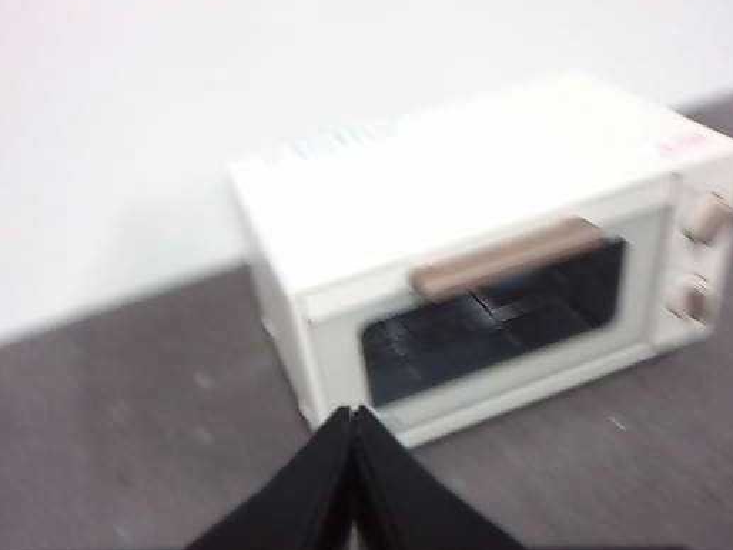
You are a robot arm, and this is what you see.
Q: From the camera's point of view, which is nearer: point (x=444, y=466) or the oven at (x=496, y=247)?
A: oven at (x=496, y=247)
Q: Which is further into the scene, point (x=221, y=257) or point (x=534, y=476)?
A: point (x=221, y=257)
Q: How far is point (x=408, y=144) from where the picture was taken in meters? Leave out the unit.
A: 0.544
